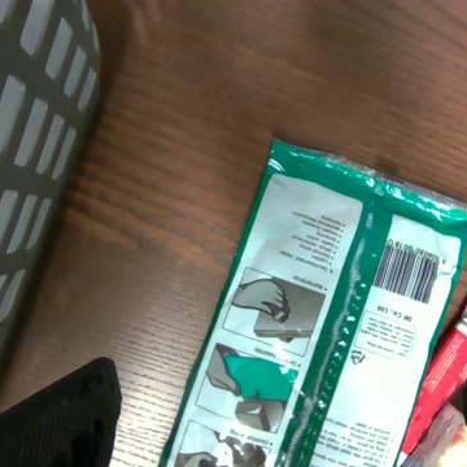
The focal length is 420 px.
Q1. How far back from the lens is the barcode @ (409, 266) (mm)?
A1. 259

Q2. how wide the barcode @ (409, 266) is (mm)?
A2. 37

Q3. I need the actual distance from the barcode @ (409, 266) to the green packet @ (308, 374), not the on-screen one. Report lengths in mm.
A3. 89

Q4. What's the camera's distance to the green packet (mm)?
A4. 248

